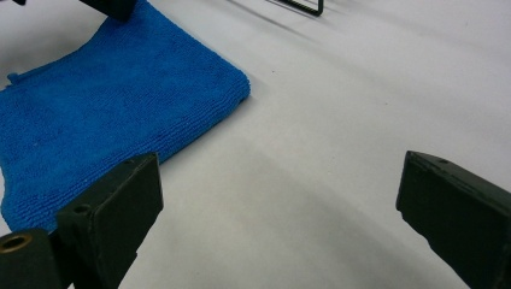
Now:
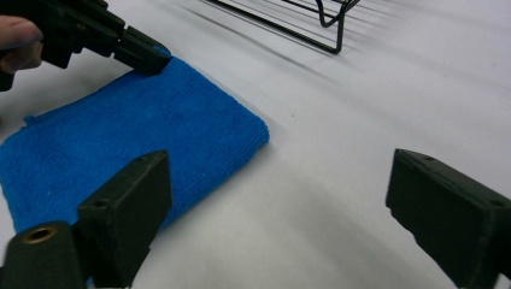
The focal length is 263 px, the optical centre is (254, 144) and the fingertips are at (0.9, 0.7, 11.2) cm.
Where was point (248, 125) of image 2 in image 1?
[231, 79]
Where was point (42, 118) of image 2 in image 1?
[26, 76]
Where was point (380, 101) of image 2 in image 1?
[357, 58]
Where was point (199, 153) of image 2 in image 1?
[183, 104]
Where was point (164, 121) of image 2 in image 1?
[149, 77]
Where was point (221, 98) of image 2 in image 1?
[204, 53]
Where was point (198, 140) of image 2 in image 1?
[182, 93]
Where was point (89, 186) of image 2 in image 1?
[75, 136]
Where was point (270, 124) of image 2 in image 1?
[251, 78]
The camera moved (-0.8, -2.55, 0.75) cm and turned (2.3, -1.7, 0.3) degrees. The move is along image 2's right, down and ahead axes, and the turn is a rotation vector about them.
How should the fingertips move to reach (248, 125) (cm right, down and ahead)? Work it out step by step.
In image 1: (231, 79)
Lens distortion: small
Without the rotation = (231, 79) rotated by (-2.3, 1.7, -0.3) degrees = (239, 90)
Shift in y = 90 − 125 = -35 px
Pixels from centre = 90 − 144 = -54 px
Depth = (focal length × move down − pixels from centre × move ahead) ÷ shift = (263 × (-2.55) − (-54) × 0.75) ÷ (-35) = (-670.65 − (-40.5)) ÷ (-35) = -630.15 ÷ (-35) = 18.0 cm
Right of the camera = (x − centre x) × depth ÷ focal length = (248 − 254) × 18.0 ÷ 263 = -0.4 cm
Down from the camera = (y − centre y) × depth ÷ focal length = (125 − 144) × 18.0 ÷ 263 = -1.3 cm
Offset = (right, down, depth) − fingertips = (-0.4, -1.3, 18.0) − (0.9, 0.7, 11.2) = (-1.3, -2.0, 6.8) cm
If I closed now, would that point be between the fingertips? no
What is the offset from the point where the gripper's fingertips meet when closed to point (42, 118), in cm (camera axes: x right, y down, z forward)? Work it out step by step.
In image 1: (26, 76)
Lens distortion: small
Without the rotation = (26, 76) rotated by (-2.3, 1.7, -0.3) degrees = (41, 90)
Shift in y = 90 − 118 = -28 px
Pixels from centre = 90 − 144 = -54 px
Depth = (focal length × move down − pixels from centre × move ahead) ÷ shift = (263 × (-2.55) − (-54) × 0.75) ÷ (-28) = (-670.65 − (-40.5)) ÷ (-28) = -630.15 ÷ (-28) = 22.5 cm
Right of the camera ≈ -18.4 cm
Down from the camera ≈ -2.2 cm
Offset = (right, down, depth) − fingertips = (-18.4, -2.2, 22.5) − (0.9, 0.7, 11.2) = (-19.3, -2.9, 11.3) cm
If I closed now, would that point be between the fingertips? no
